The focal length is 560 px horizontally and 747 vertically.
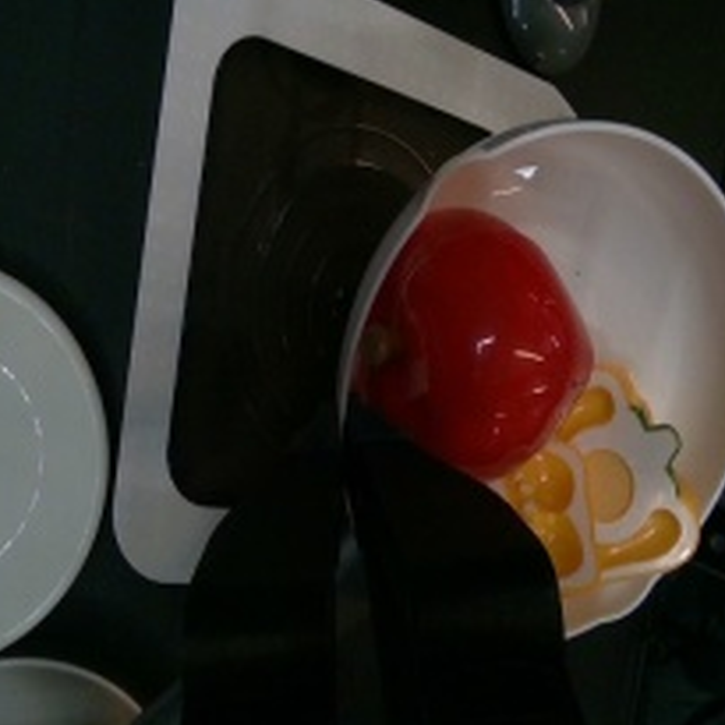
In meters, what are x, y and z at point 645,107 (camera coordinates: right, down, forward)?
(0.139, -0.095, 0.277)

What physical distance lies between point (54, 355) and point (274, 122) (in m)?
0.089

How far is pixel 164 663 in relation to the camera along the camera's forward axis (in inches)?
8.02

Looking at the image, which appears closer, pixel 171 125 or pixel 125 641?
pixel 171 125

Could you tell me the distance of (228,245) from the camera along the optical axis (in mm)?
176

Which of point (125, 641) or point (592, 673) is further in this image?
point (592, 673)

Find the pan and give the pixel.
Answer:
(602, 309)

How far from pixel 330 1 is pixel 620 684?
0.306 metres

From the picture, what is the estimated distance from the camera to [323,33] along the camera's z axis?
0.566 feet

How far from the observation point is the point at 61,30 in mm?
168

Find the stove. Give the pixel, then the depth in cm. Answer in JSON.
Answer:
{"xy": [203, 274], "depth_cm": 17.3}

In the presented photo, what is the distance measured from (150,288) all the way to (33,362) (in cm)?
4.4

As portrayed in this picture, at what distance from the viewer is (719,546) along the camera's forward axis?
0.297 m

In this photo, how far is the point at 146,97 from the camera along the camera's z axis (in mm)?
180

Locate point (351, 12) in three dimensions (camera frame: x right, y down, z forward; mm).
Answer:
(-3, -85, 176)

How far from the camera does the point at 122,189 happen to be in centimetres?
18.1

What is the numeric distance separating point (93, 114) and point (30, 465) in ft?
0.287

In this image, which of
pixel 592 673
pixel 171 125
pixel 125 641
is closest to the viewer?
pixel 171 125

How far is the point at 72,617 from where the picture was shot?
0.187m
